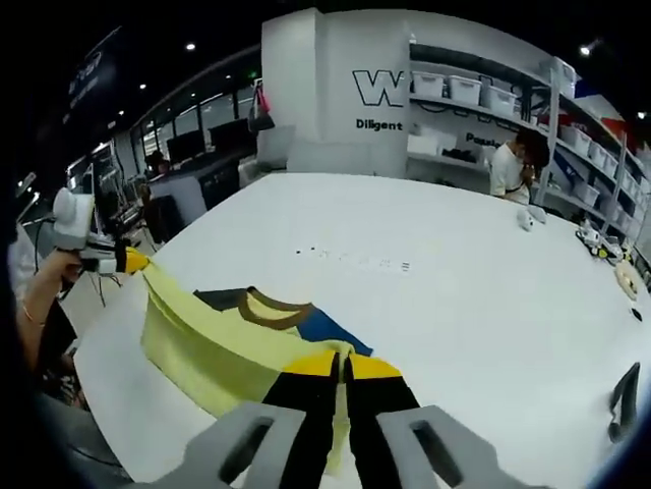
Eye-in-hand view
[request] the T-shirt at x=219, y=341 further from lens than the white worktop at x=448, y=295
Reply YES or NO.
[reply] NO
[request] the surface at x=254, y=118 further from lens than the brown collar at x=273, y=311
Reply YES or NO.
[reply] YES
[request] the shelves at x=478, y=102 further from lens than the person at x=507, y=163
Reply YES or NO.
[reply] YES
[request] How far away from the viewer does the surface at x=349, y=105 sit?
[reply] 201.7 centimeters
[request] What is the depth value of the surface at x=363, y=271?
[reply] 40.7 centimeters
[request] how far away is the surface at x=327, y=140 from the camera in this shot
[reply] 230.6 centimeters
